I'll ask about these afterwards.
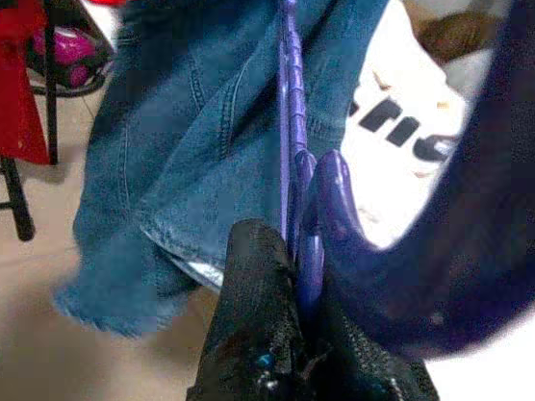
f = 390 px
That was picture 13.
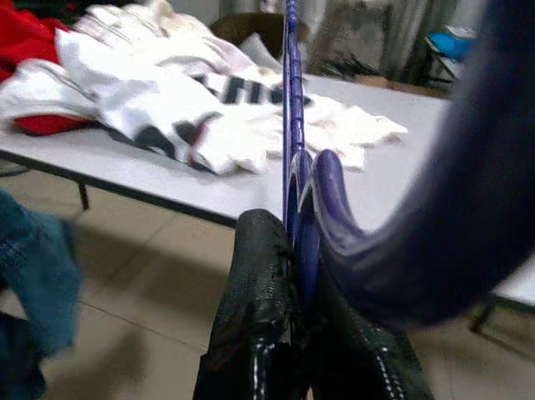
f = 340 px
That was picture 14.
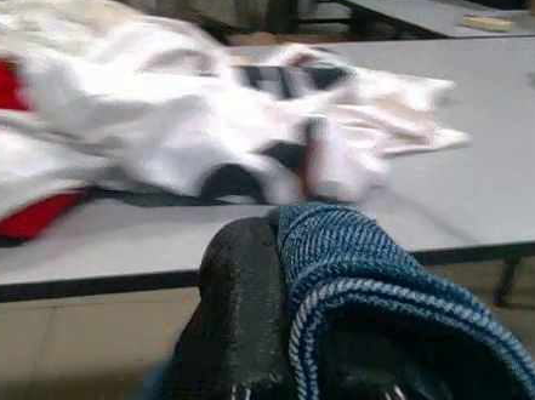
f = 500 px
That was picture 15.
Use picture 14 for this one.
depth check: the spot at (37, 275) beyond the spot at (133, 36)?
no
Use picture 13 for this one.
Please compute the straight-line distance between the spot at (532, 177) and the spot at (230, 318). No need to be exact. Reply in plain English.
Best guess: 2 in.
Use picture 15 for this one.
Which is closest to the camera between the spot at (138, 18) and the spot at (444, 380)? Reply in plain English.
It's the spot at (444, 380).
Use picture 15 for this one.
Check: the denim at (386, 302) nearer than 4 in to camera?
yes
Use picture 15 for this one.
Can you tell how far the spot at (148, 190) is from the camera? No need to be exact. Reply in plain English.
Roughly 15 in from the viewpoint.
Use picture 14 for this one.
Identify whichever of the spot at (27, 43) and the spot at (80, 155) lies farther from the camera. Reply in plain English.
I think the spot at (27, 43).
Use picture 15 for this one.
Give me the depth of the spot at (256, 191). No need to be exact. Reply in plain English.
Depth: 15 in.
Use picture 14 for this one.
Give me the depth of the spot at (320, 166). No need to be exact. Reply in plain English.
The spot at (320, 166) sits about 3 in away.
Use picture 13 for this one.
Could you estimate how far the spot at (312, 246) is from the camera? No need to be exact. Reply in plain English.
I'd estimate 3 in.
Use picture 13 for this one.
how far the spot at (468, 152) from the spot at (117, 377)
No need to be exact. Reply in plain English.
It comes to 36 in.
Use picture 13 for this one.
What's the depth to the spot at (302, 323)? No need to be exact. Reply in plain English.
Roughly 3 in from the viewpoint.
